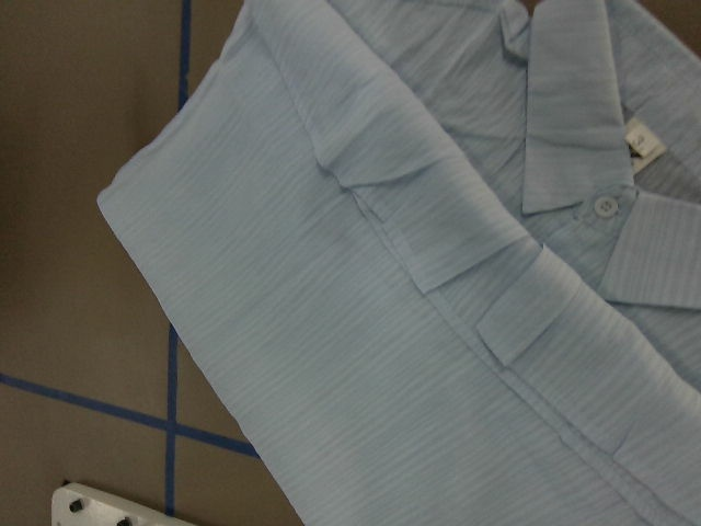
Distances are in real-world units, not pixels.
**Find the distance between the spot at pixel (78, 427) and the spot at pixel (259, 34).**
approximately 0.390 meters

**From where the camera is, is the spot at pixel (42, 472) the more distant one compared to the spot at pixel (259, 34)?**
yes

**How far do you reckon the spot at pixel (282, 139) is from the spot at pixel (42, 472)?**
approximately 0.415 meters

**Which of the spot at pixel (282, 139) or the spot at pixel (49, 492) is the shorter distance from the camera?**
the spot at pixel (282, 139)

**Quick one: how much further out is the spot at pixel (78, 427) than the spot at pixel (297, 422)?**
approximately 0.099 meters

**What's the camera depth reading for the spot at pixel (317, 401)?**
approximately 0.374 meters

